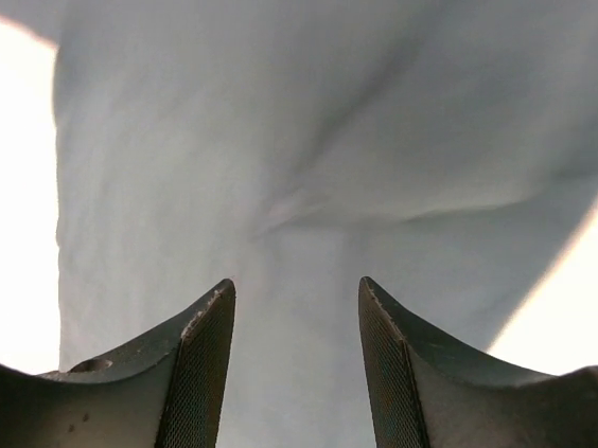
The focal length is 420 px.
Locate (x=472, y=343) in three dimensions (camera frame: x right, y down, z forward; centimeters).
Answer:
(8.7, 6.0, 20.7)

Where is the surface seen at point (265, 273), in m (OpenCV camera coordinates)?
(-0.021, 0.031, 0.259)

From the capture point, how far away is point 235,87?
0.223 metres

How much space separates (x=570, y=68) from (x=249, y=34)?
141 mm

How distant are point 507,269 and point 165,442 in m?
0.165

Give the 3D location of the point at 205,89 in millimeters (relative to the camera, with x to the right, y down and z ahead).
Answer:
(-52, -75, 233)

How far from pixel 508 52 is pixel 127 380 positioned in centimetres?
16.8

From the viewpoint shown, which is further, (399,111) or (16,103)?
(16,103)

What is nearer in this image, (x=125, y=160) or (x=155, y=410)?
(x=155, y=410)

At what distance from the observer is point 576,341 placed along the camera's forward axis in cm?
18.3

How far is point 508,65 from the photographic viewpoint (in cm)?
15.9

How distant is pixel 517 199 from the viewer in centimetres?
17.4

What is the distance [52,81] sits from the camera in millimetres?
294

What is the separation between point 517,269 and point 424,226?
0.045m

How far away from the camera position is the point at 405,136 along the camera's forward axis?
18.7 cm

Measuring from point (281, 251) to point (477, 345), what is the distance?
0.383ft

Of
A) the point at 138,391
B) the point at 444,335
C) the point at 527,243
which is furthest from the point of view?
the point at 527,243

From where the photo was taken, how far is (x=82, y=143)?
0.302 meters

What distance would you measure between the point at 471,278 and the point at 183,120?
0.181m

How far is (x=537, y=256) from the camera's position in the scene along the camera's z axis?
0.585ft

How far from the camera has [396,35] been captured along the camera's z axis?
0.574 ft

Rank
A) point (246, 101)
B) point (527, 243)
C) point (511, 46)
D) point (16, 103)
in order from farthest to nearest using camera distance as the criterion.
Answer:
point (16, 103), point (246, 101), point (527, 243), point (511, 46)

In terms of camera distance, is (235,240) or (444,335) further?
(235,240)
